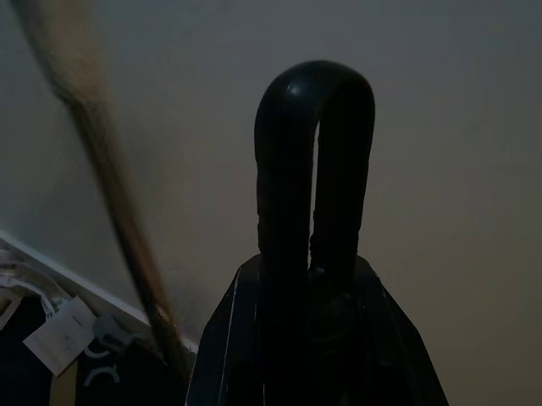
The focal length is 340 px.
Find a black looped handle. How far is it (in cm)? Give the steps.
Location: (284, 207)
Endpoints: (258, 173), (367, 173)
Size in the image = 367 - 258 = 109 px
Actual size ≈ 2.2 cm
Depth = focal length · actual size / size in the image = 340 · 2.2 / 109 = 6.9 cm
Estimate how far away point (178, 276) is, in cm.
51.3
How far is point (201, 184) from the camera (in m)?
0.418
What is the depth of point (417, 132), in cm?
29.8
